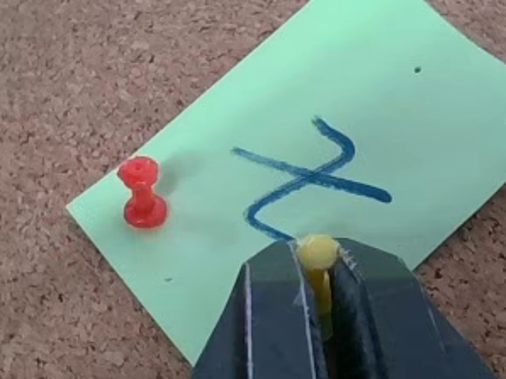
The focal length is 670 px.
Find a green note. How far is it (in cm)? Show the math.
Location: (398, 113)
Opposite edges: (150, 314), (469, 41)
Span in pixels = √((469 - 150)² + (314 - 41)²) = 420 px
Physical span ≈ 7.8 cm
Distance = focal length × physical span / span in pixels = 670 × 7.8 / 420 = 12.4 cm
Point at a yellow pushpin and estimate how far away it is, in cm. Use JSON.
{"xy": [318, 250], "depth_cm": 9.6}
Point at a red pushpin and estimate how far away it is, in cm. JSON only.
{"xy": [140, 192], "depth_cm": 11.1}
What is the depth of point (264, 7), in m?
0.140
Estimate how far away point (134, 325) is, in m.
0.110
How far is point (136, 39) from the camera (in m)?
0.141
